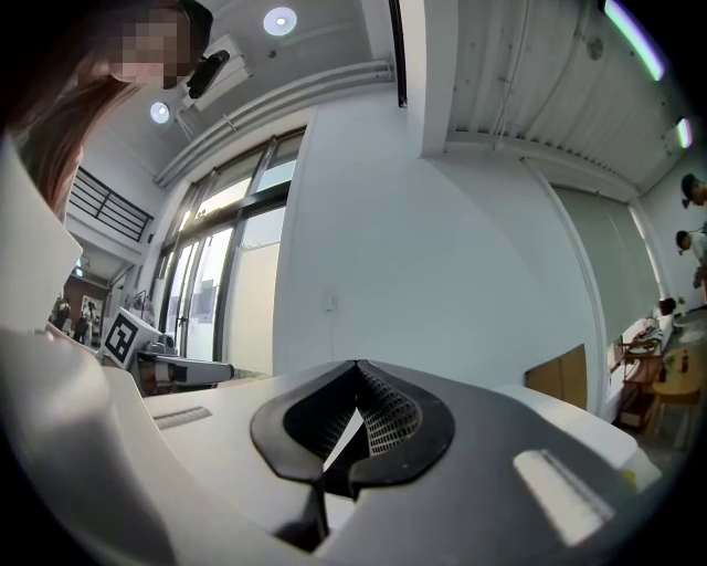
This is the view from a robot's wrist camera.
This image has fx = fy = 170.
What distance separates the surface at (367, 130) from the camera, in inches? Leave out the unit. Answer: 60
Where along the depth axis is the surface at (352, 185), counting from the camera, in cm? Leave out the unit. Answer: 125
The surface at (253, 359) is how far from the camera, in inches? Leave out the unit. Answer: 51
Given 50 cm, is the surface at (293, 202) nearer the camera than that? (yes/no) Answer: no
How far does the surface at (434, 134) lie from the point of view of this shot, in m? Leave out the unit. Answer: 1.02
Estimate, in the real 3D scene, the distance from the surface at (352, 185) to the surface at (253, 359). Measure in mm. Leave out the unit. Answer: 1766
